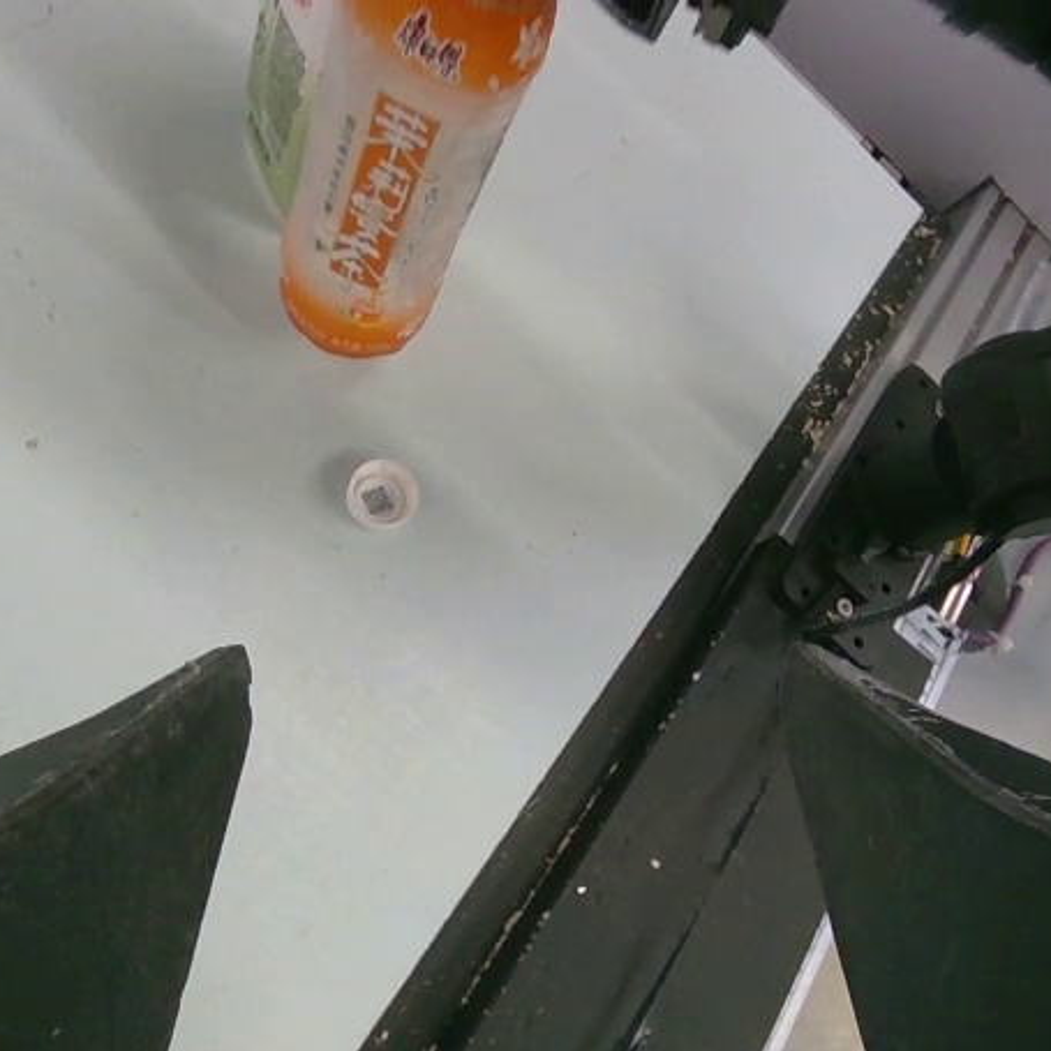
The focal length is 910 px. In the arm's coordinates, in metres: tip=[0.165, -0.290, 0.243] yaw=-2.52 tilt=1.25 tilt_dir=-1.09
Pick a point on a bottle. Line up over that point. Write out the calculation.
Bottle: at (428, 79)
Going straight down, the gripper lands at: (292, 794)
Offset right in the image ~ -0.005 m (as if seen from straight overhead; perspective puts the point's pixel right of the landing spot)
Offset up in the image ~ 0.182 m
Image right, in the arm's axes = (cos(yaw), sin(yaw)) = (cos(-2.52), sin(-2.52)) = (-0.813, -0.582)
Image up, in the arm's axes = (-sin(yaw), cos(yaw)) = (0.582, -0.813)
Move = offset right * image right + offset up * image up = -0.005 * (-0.813, -0.582) + 0.182 * (0.582, -0.813) = (0.110, -0.145) m
Goal = tip + move = (0.165, -0.290) + (0.110, -0.145) = (0.275, -0.435) m
Length of the move = sqrt(0.110**2 + (-0.145)**2) = 0.182 m
Already lined up (within 0.02 m)? 0.182 >= 0.02, so no
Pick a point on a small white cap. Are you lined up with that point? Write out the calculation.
Small white cap: at (382, 486)
Going straight down, the gripper lands at: (292, 794)
Offset right in the image ~ 0.028 m
Offset up in the image ~ 0.135 m
Image right, in the arm's axes = (cos(yaw), sin(yaw)) = (cos(-2.52), sin(-2.52)) = (-0.813, -0.582)
Image up, in the arm's axes = (-sin(yaw), cos(yaw)) = (0.582, -0.813)
Move = offset right * image right + offset up * image up = 0.028 * (-0.813, -0.582) + 0.135 * (0.582, -0.813) = (0.056, -0.126) m
Goal = tip + move = (0.165, -0.290) + (0.056, -0.126) = (0.221, -0.416) m
Length of the move = sqrt(0.056**2 + (-0.126)**2) = 0.138 m
Lined up (within 0.02 m)? 0.138 >= 0.02, so no
